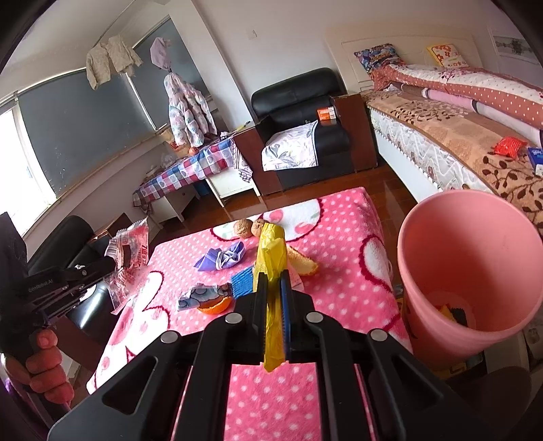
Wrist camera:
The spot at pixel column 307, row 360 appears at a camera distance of 7 centimetres.
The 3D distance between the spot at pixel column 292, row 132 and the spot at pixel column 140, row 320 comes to 147 centimetres.
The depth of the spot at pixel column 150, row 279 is 42 centimetres.
